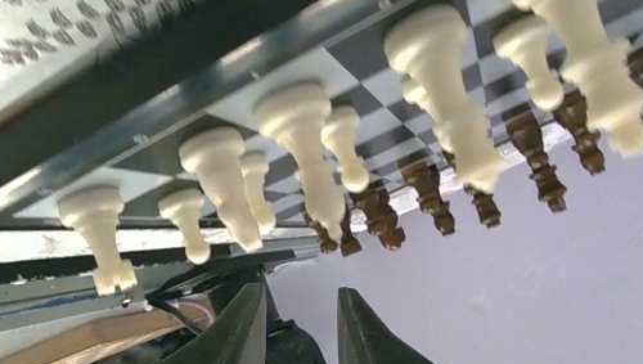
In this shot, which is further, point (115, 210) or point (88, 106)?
point (115, 210)

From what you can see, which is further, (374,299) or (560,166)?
(374,299)

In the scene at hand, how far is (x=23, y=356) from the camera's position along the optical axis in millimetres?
572

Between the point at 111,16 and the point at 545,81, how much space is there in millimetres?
110

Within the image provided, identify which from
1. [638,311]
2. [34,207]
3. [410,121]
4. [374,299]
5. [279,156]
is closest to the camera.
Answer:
[34,207]

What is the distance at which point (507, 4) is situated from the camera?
14.0 centimetres

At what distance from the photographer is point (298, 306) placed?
2.903 ft

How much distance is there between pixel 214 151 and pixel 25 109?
0.046 m

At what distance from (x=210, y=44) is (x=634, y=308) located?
29.58 inches

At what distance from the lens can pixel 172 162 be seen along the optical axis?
156 mm

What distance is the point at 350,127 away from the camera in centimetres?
16.8

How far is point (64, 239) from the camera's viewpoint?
247 millimetres

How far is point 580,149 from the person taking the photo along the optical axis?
0.318m

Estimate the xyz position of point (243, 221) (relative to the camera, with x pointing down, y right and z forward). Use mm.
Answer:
(11, -21, 150)

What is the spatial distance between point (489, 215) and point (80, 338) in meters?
0.442

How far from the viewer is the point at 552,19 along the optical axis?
0.394 ft

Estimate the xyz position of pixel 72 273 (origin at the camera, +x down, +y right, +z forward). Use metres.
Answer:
(0.054, -0.148, 0.322)

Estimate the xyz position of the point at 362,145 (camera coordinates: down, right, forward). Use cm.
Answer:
(-1.4, 1.6, 22.2)

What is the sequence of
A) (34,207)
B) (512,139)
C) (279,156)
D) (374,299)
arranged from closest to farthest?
(34,207), (279,156), (512,139), (374,299)

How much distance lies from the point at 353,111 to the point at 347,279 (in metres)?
0.711

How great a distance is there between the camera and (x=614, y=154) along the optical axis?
28.38 inches

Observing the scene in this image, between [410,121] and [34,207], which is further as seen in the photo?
[410,121]

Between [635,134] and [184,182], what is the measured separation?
12.6 centimetres
